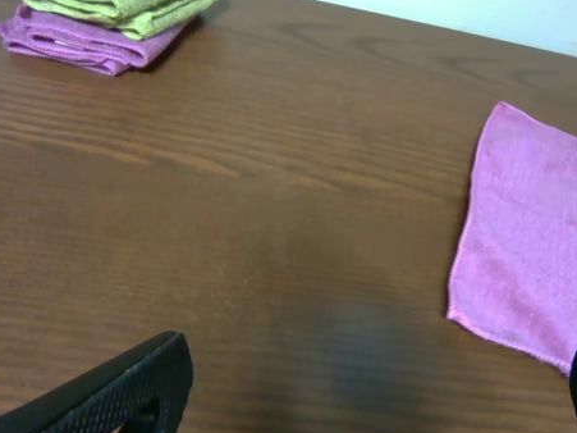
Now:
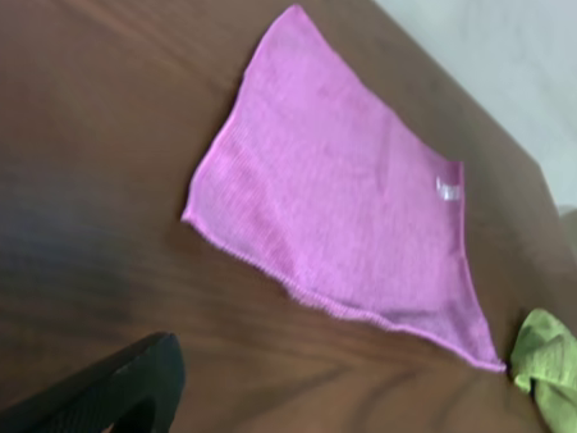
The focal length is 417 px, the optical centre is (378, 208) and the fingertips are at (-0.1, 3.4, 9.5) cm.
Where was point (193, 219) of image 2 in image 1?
[457, 317]
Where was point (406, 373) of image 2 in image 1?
out of view
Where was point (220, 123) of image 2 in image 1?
[461, 227]
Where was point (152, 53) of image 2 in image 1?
[400, 191]
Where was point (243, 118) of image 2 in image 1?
[479, 216]
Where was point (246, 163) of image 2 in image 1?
[491, 255]
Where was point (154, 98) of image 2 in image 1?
[407, 224]
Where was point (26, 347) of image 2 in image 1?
out of view
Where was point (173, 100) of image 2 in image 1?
[421, 221]
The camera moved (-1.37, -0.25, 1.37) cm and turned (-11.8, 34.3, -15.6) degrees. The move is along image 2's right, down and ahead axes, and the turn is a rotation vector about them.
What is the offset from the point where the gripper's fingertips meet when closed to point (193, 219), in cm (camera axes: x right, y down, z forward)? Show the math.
Same point in image 1: (457, 317)
Lens distortion: small, but the shift is too small to rely on once the turn is undone
Depth by eye: about 23.6 cm
Right of the camera: about -10.6 cm
Down from the camera: about 0.7 cm
From the fingertips = (right, down, depth) - fingertips = (-10.6, 0.7, 23.6) - (-0.1, 3.4, 9.5) = (-10.5, -2.7, 14.1) cm
If I closed now, would that point be between the fingertips? no
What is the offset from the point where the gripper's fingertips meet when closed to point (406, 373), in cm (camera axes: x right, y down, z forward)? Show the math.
Same point in image 1: out of view, so can't triangulate
Depth by eye: about 32.9 cm
Right of the camera = (x - centre x) * depth / focal length = (406 - 378) * 32.9 / 417 = 2.2 cm
Down from the camera = (y - centre y) * depth / focal length = (373 - 208) * 32.9 / 417 = 13.0 cm
From the fingertips = (right, down, depth) - fingertips = (2.2, 13.0, 32.9) - (-0.1, 3.4, 9.5) = (2.3, 9.6, 23.4) cm
If I closed now, would that point be between the fingertips? no
